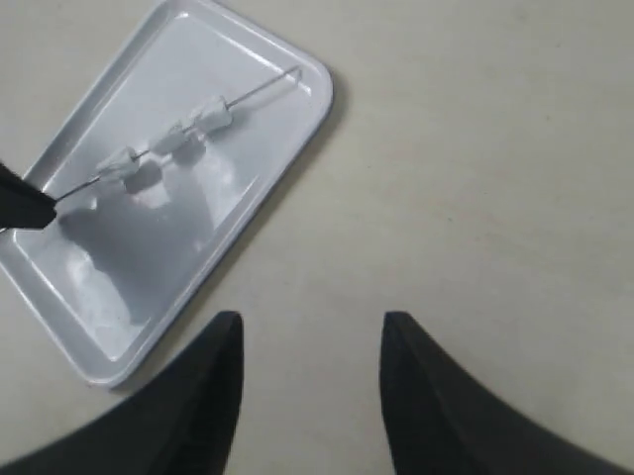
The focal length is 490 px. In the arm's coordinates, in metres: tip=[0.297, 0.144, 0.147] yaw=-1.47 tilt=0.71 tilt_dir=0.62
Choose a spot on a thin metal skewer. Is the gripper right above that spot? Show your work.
Thin metal skewer: pixel (289, 71)
Where the gripper would land: (427, 345)
Error right in the image ≈ -0.092 m
Error up in the image ≈ 0.190 m
Image right, in the arm's axes = (cos(yaw), sin(yaw)) = (cos(-1.47), sin(-1.47)) = (0.101, -0.995)
Image up, in the arm's axes = (-sin(yaw), cos(yaw)) = (0.995, 0.101)
Move = error right * image right + error up * image up = -0.092 * (0.101, -0.995) + 0.190 * (0.995, 0.101) = (0.180, 0.111) m
Goal = tip + move = (0.297, 0.144) + (0.180, 0.111) = (0.477, 0.255) m
Distance to move = sqrt(0.180^2 + 0.111^2) = 0.211 m
Lined up (within 0.02 m)? 0.211 >= 0.02, so no
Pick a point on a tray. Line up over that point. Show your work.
Tray: pixel (111, 272)
Where the gripper would land: (427, 345)
Error right in the image ≈ -0.228 m
Error up in the image ≈ 0.048 m
Image right, in the arm's axes = (cos(yaw), sin(yaw)) = (cos(-1.47), sin(-1.47)) = (0.101, -0.995)
Image up, in the arm's axes = (-sin(yaw), cos(yaw)) = (0.995, 0.101)
Move = error right * image right + error up * image up = -0.228 * (0.101, -0.995) + 0.048 * (0.995, 0.101) = (0.025, 0.232) m
Goal = tip + move = (0.297, 0.144) + (0.025, 0.232) = (0.322, 0.376) m
Distance to move = sqrt(0.025^2 + 0.232^2) = 0.233 m
Lined up before moving (within 0.02 m)? 0.233 >= 0.02, so no
